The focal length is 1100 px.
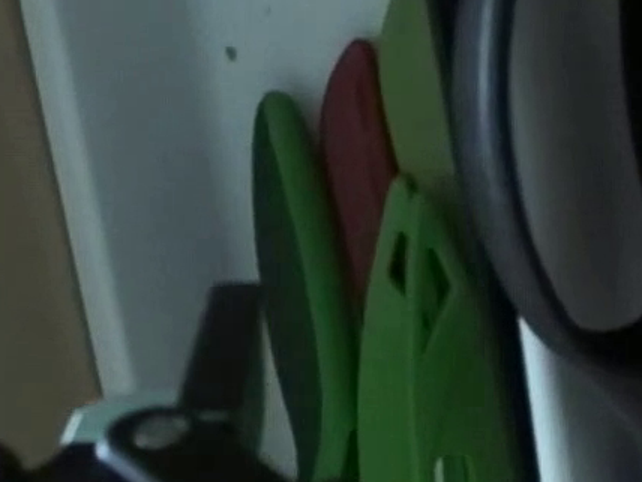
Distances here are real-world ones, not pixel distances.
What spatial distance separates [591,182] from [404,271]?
0.067 metres

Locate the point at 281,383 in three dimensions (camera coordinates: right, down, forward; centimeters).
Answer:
(-1.0, 3.6, 27.7)

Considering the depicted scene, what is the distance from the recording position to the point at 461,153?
0.186m

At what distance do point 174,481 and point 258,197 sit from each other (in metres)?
0.161

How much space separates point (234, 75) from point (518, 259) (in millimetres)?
105

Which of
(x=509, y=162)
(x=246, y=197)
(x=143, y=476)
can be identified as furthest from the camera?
(x=246, y=197)

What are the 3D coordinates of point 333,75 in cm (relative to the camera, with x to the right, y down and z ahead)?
(0.3, -3.8, 24.9)

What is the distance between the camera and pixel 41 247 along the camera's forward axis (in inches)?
9.40

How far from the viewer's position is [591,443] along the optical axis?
219 mm

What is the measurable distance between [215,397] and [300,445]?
15.9 cm

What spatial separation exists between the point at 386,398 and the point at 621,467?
0.198ft

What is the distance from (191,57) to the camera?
0.262m

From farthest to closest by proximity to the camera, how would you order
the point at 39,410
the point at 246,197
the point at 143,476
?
the point at 246,197, the point at 39,410, the point at 143,476

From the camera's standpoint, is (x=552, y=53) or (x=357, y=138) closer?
(x=552, y=53)

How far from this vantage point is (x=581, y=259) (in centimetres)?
19.7

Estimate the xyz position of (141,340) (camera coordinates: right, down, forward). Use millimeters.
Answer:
(-41, 23, 255)

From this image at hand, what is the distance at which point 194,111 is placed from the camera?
26.5cm

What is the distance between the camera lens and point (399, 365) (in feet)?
0.846

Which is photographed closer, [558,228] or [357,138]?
[558,228]

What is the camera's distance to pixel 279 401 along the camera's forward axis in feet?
0.922

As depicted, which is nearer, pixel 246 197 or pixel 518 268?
pixel 518 268

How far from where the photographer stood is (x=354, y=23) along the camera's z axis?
0.807ft

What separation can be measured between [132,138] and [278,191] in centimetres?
3.6
